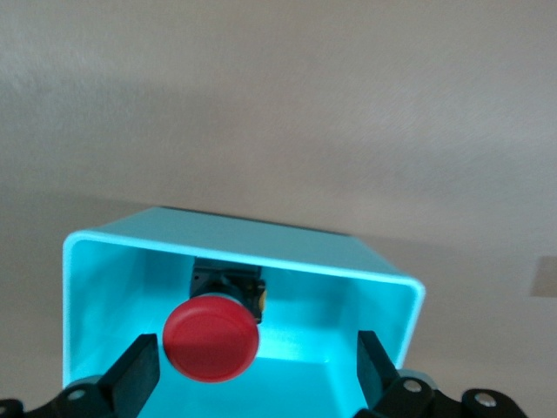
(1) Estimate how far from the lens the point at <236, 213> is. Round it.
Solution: approx. 8 inches
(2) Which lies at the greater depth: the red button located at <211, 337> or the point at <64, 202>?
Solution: the point at <64, 202>
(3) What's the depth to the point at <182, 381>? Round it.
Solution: approx. 8 inches
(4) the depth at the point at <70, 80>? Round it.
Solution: approx. 7 inches
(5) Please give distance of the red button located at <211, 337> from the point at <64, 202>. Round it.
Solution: approx. 5 inches
